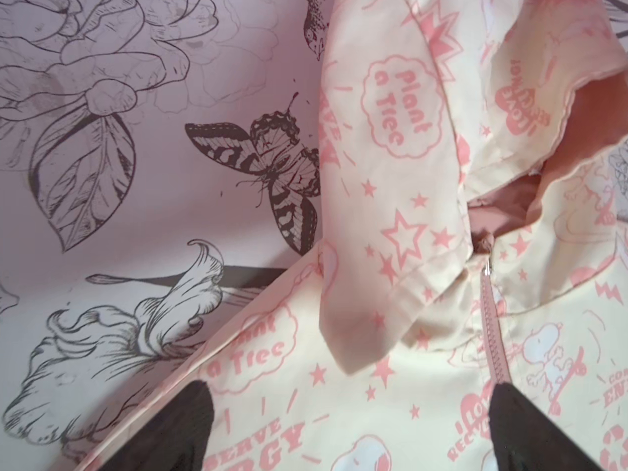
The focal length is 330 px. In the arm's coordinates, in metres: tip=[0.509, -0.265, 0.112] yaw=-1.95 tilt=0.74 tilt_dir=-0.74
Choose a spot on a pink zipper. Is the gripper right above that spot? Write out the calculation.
Pink zipper: at (492, 333)
Spot straight below the gripper: (307, 353)
Error right in the picture ≈ 0.119 m
Error up in the picture ≈ 0.003 m
Picture right, in the arm's axes = (cos(yaw), sin(yaw)) = (cos(-1.95), sin(-1.95)) = (-0.370, -0.929)
Picture up, in the arm's axes = (-sin(yaw), cos(yaw)) = (0.929, -0.370)
Move = error right × picture right + error up × picture up = 0.119 × (-0.370, -0.929) + 0.003 × (0.929, -0.370) = (-0.041, -0.112) m
Target = tip + move = (0.509, -0.265) + (-0.041, -0.112) = (0.468, -0.377) m
Distance to move = √((-0.041)² + (-0.112)²) = 0.119 m
Lined up (within 0.02 m)? 0.119 ≥ 0.02, so no
